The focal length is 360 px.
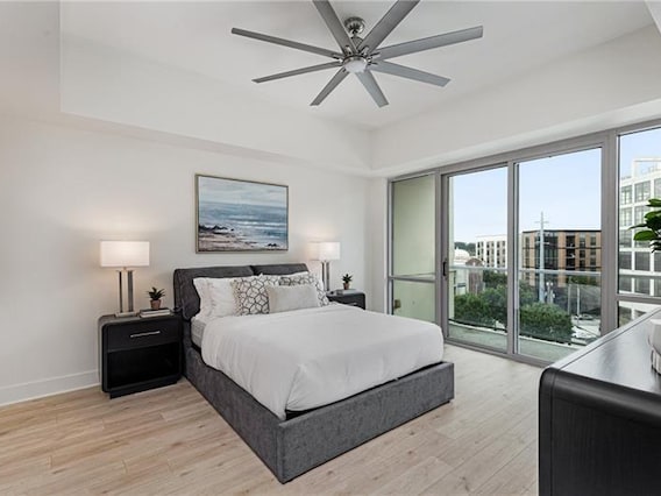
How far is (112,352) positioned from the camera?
3.28 meters

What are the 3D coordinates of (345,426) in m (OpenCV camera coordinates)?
(0.09, 1.12, 2.28)

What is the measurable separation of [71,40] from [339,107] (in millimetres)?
2526

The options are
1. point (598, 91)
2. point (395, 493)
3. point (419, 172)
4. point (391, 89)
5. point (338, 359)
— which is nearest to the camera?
point (395, 493)

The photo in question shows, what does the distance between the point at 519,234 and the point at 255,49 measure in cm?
332

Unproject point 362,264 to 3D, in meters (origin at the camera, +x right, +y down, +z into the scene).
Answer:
(0.51, 0.26, 5.67)

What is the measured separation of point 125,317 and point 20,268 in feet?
3.03

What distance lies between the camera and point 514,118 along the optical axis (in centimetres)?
347

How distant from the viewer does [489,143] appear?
12.3 ft

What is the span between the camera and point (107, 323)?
10.4ft

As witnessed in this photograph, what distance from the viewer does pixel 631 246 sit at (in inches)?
127

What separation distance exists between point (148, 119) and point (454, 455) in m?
3.66

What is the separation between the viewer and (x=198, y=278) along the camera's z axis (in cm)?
377

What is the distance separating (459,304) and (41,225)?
4.61 metres

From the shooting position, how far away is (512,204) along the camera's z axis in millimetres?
4092

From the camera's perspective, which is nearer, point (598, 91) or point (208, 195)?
point (598, 91)

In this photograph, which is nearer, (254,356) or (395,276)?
(254,356)

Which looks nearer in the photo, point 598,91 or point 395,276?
point 598,91

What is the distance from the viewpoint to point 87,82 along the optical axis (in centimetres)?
310

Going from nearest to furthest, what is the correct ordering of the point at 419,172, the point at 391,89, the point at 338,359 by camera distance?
the point at 338,359, the point at 391,89, the point at 419,172

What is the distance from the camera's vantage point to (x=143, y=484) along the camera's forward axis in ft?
6.79

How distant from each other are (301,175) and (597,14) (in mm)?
3407

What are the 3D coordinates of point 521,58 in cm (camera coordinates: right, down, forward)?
(167, -165, 312)
